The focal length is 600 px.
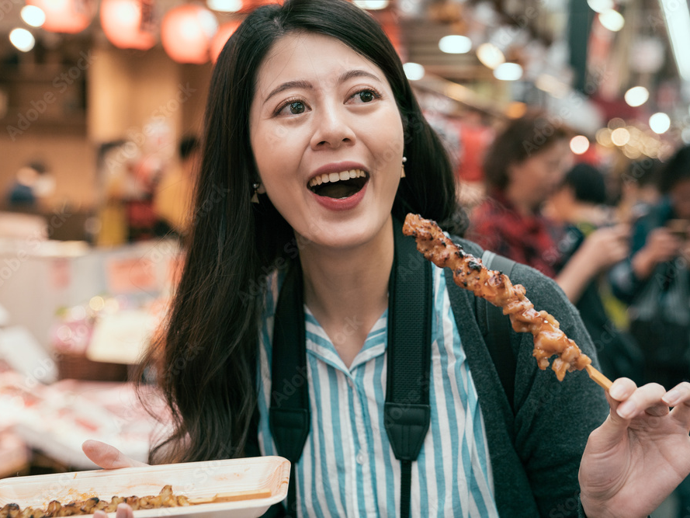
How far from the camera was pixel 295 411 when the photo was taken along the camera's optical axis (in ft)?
6.07

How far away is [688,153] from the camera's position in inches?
164

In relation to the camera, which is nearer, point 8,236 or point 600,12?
point 8,236

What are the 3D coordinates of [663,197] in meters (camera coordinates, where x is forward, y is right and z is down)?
(4.40, 2.37, -0.45)

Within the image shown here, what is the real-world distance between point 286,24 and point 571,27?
14989 mm

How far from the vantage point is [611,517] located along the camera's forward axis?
56.1 inches

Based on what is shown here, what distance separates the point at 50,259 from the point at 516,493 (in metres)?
5.33

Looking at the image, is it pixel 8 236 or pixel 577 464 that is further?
pixel 8 236

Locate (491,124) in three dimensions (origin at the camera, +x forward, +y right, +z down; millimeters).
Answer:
(13401, 3301, -3020)

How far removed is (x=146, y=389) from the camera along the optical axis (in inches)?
89.6

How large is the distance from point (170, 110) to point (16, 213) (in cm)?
307

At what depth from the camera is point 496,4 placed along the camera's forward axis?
23.9 ft

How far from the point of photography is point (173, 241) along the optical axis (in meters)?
4.80

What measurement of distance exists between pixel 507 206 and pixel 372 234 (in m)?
2.80

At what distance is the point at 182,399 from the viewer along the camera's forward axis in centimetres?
198

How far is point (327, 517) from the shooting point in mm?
1823

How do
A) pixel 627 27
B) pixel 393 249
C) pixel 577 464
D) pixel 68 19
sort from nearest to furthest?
pixel 577 464, pixel 393 249, pixel 68 19, pixel 627 27

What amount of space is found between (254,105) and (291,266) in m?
0.57

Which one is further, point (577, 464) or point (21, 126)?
point (21, 126)

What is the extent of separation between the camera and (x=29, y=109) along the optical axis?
41.1 feet

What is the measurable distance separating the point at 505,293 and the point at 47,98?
13.0 meters

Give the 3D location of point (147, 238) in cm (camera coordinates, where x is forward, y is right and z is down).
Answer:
(704, -232, -25)

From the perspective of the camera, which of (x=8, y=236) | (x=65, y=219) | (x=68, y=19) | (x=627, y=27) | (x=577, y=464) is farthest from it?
(x=627, y=27)
